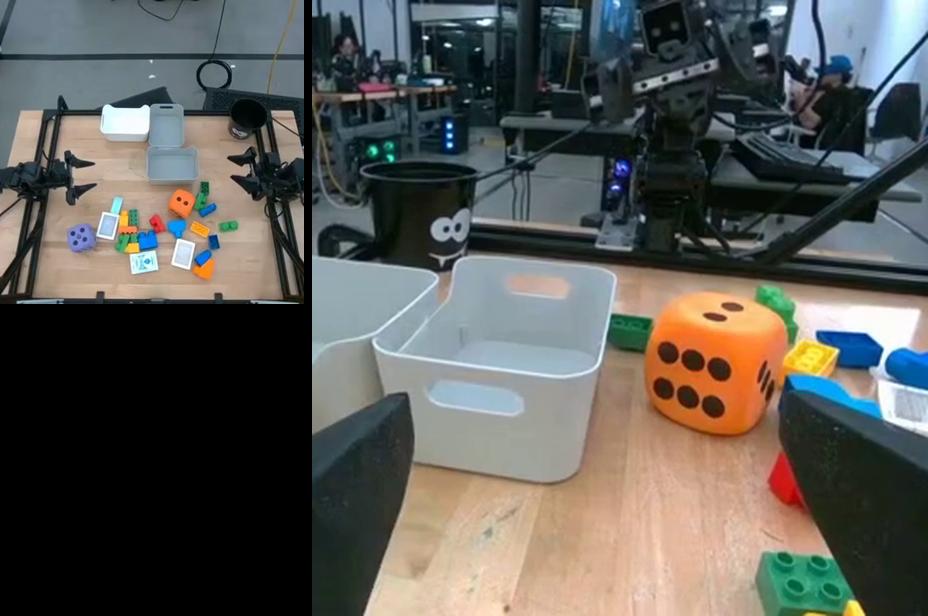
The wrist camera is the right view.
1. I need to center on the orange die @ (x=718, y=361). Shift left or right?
right
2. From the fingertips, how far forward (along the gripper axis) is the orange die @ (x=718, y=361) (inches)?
9.7
